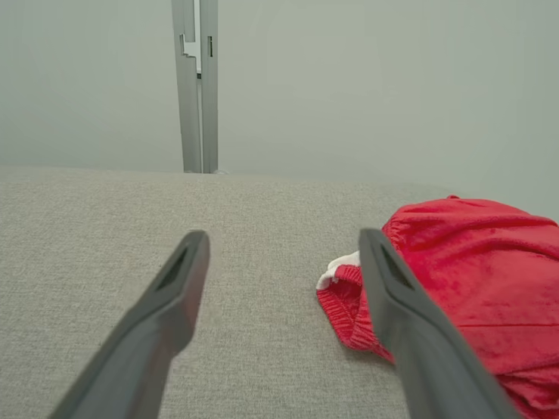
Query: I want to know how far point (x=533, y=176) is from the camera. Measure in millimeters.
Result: 805 mm
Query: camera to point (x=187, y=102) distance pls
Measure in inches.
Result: 28.4 in
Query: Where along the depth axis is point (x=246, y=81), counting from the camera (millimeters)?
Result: 708 mm
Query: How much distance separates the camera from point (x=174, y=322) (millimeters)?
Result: 81 mm
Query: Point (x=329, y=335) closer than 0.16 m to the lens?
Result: No
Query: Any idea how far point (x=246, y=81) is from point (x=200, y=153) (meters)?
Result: 0.176 m
